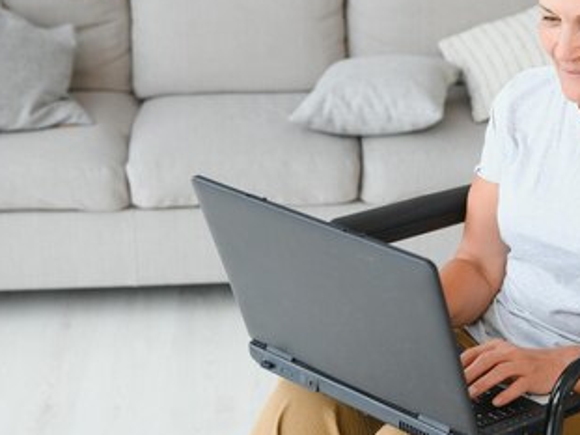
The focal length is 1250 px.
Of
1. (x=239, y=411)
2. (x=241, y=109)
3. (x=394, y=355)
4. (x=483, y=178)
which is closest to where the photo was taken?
(x=394, y=355)

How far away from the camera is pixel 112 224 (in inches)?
107

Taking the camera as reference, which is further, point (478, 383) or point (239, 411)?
point (239, 411)

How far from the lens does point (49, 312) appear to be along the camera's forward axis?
9.23 feet

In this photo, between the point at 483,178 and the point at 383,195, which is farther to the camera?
the point at 383,195

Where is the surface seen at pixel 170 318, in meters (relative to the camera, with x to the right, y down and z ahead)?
(-0.26, 0.22, 2.78)

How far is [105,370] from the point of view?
8.44ft

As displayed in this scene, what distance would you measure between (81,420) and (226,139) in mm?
699

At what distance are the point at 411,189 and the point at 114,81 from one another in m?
0.86

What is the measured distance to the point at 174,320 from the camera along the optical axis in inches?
109

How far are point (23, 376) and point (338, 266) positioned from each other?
4.65 feet

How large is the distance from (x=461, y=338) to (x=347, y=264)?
43 cm

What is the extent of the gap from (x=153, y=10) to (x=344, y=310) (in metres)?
1.85

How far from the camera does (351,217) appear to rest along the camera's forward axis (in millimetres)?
1653

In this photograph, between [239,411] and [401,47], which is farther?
[401,47]

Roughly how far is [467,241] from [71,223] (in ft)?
4.00

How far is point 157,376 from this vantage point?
2.55 meters

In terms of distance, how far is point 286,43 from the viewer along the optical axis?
9.93ft

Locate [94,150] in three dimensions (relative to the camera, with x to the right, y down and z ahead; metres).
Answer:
(-0.42, -0.14, 2.71)

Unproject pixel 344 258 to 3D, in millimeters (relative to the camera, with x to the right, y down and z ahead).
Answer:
(56, 42, 1288)

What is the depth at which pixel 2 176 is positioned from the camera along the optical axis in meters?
2.66

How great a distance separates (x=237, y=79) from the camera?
305cm

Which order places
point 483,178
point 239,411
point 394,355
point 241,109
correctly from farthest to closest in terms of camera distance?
point 241,109
point 239,411
point 483,178
point 394,355
